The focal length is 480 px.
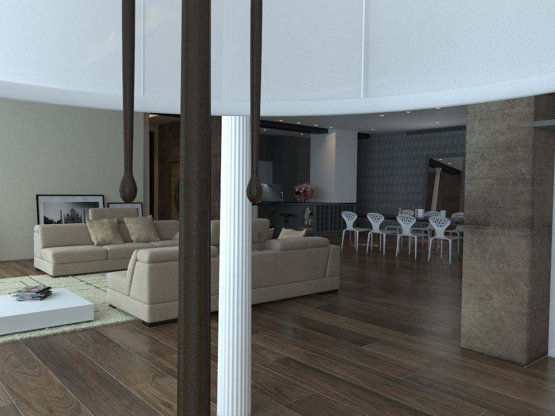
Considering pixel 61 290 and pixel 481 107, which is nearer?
pixel 481 107

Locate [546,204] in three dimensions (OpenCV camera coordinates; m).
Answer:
(2.03, -0.03, 3.63)

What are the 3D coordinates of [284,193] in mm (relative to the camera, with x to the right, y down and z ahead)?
(232, -455, 15210)

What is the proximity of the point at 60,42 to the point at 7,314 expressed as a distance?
13.9 feet

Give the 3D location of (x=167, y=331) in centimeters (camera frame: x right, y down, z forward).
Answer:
(-98, 110, 427)

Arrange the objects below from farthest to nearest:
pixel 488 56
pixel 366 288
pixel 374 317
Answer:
pixel 366 288 → pixel 374 317 → pixel 488 56

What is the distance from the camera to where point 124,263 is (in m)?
7.24

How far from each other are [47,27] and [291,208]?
482 inches

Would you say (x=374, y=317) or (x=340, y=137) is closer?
(x=374, y=317)

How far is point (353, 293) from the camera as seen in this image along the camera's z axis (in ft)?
19.5

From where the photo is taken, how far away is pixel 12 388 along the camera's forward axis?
302 cm

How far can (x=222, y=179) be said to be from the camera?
2.62 m

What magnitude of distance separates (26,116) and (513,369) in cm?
821

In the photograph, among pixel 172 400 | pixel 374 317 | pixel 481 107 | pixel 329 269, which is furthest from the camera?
pixel 329 269

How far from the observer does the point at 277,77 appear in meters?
0.60

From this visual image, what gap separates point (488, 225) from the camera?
145 inches

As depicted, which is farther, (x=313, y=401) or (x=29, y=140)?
(x=29, y=140)

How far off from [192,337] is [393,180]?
46.8ft

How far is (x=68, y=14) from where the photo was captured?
539mm

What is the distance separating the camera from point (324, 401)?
114 inches

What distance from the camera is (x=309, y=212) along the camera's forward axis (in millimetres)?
12855

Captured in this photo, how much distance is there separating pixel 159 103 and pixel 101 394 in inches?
112

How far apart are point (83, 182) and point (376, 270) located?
5559 millimetres
